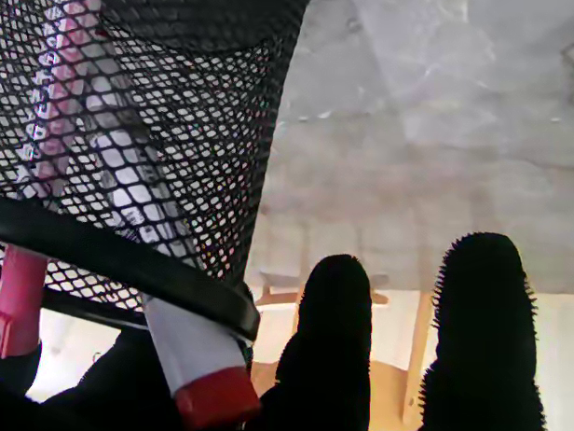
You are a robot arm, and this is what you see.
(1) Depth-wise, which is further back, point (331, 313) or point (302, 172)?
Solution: point (302, 172)
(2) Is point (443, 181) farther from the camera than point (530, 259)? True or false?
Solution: false
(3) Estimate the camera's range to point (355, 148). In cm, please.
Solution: approximately 24.1 centimetres
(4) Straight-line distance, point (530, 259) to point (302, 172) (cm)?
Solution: approximately 16.3 centimetres
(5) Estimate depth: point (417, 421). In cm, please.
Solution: approximately 40.7 centimetres
